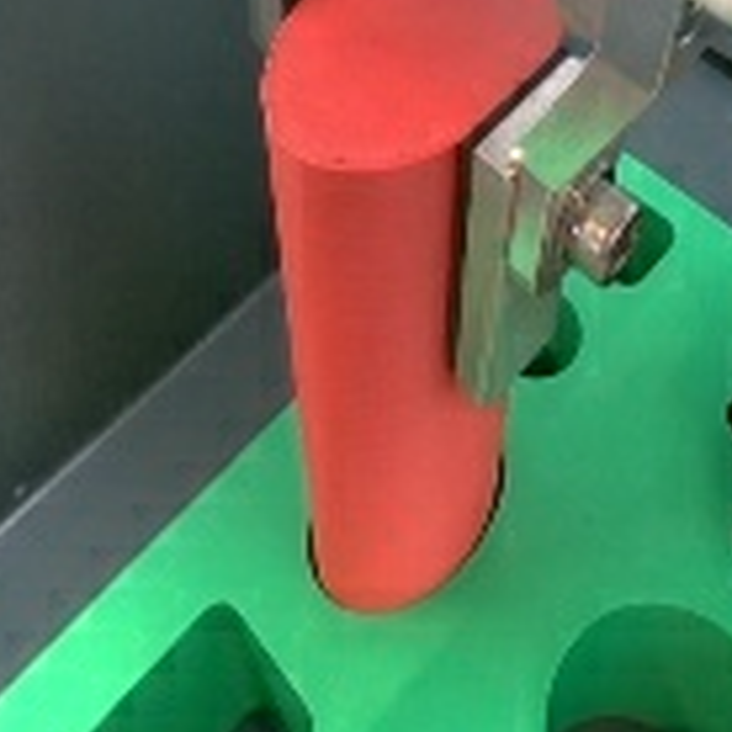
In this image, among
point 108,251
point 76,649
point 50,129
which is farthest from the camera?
point 108,251

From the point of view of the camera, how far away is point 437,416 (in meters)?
0.147

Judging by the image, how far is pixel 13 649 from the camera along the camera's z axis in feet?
0.789

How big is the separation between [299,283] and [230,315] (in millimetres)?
173

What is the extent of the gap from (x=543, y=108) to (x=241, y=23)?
18.9 cm

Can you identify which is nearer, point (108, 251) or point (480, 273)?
point (480, 273)

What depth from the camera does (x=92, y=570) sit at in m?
0.253

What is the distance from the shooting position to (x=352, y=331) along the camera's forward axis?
0.133 metres

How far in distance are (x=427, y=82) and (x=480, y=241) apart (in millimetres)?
19

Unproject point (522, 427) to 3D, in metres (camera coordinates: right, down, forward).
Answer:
(0.040, 0.012, 0.210)

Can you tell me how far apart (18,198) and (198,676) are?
0.399 feet

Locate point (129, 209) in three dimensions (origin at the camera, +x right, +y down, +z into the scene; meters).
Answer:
(-0.077, -0.038, 0.271)

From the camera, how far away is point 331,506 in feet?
0.544

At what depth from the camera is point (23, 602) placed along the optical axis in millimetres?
249

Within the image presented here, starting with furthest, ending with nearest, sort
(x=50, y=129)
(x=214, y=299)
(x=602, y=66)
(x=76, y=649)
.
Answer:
(x=214, y=299)
(x=50, y=129)
(x=76, y=649)
(x=602, y=66)

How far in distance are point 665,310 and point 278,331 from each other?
134 millimetres

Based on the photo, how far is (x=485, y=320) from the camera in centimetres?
12.8

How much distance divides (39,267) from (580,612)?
0.177 m

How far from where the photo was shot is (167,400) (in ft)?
0.933

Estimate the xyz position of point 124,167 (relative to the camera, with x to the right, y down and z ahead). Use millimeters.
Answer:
(-77, -47, 266)

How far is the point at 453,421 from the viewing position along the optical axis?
0.151 metres

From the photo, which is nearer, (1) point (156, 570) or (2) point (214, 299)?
(1) point (156, 570)
